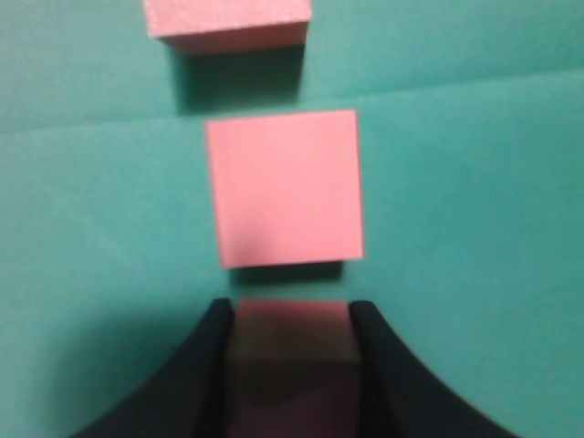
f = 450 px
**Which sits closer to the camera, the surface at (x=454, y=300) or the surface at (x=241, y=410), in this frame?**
The surface at (x=241, y=410)

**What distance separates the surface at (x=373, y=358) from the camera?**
Approx. 8.8 centimeters

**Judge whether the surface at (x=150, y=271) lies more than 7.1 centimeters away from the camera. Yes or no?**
Yes

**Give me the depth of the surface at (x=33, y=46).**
Approx. 10.7 centimeters

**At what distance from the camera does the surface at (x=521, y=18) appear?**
Approx. 10.6 centimeters

